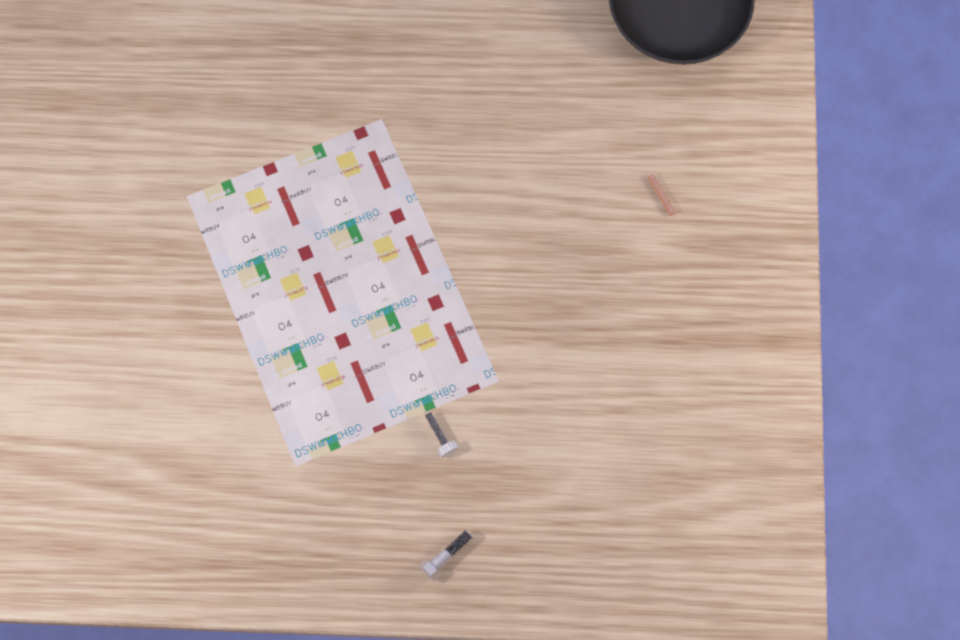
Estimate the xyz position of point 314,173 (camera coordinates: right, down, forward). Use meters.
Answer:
(-0.165, -0.146, 1.581)

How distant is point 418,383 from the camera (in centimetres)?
152.0

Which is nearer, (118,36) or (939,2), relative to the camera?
(118,36)

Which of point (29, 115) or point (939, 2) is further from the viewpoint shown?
point (939, 2)

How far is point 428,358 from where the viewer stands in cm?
152.7

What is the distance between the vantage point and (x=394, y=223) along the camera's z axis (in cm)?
156.6

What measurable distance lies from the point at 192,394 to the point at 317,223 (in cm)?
20.8

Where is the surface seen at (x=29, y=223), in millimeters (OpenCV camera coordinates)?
(-446, -96, 1568)

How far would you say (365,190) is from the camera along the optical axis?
1.576m

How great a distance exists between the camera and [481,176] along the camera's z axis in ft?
5.182

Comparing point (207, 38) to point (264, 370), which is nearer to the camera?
point (264, 370)

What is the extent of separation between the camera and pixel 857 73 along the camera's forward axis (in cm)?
247.4

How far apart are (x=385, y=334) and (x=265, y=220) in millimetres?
169

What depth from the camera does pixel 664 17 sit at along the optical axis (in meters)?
1.623

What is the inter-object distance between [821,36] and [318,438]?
4.358 ft

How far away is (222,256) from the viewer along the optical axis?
1.557 metres

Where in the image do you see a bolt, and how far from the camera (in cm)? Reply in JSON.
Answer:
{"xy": [446, 445], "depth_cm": 148.4}

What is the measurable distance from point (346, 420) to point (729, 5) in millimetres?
576
